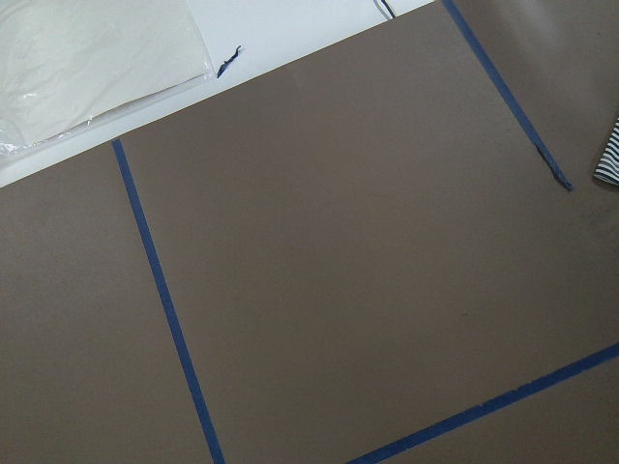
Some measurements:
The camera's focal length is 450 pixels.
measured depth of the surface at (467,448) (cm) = 38.6
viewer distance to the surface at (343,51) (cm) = 49.9
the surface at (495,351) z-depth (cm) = 40.4
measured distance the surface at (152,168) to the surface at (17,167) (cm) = 26.6
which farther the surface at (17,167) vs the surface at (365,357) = surface at (17,167)
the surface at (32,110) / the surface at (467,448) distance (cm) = 69.0
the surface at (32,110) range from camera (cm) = 63.9
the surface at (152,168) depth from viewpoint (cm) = 48.7
